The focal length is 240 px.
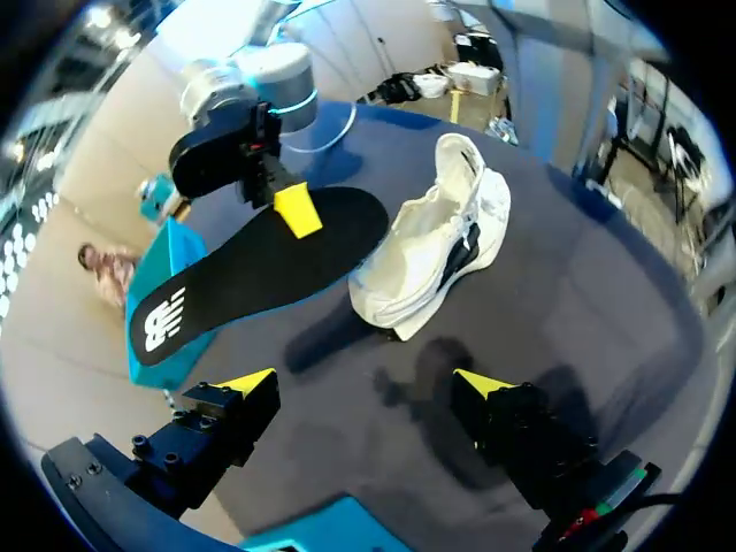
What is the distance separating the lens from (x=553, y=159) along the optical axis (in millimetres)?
523

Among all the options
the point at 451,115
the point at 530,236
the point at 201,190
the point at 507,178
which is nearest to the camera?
the point at 201,190

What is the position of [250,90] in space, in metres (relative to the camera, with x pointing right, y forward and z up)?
(-0.135, 0.194, 0.224)

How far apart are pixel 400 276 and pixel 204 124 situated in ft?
0.94

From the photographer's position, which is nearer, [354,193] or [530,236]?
[354,193]

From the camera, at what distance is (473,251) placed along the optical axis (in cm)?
28.2

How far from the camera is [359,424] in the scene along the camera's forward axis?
291mm

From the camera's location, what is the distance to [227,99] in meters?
0.17

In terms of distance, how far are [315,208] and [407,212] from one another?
10.9cm

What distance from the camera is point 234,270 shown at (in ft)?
0.51

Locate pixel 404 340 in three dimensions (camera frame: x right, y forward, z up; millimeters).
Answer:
(50, 311, -78)

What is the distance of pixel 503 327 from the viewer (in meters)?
0.28

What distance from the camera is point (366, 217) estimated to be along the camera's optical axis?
0.668ft

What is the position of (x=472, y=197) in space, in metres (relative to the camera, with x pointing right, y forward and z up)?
(0.100, 0.205, 0.080)

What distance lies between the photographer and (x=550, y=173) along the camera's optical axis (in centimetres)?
32.0

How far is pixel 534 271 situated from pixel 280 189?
328mm

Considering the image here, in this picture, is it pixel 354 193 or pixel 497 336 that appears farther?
pixel 497 336

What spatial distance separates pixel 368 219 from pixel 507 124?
1168mm

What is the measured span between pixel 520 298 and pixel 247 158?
1.164ft

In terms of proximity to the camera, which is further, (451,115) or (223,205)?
(451,115)

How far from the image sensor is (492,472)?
0.674ft

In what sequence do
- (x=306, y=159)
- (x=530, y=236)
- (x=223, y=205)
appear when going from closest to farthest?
(x=530, y=236) → (x=306, y=159) → (x=223, y=205)

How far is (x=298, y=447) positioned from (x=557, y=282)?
45.3 centimetres
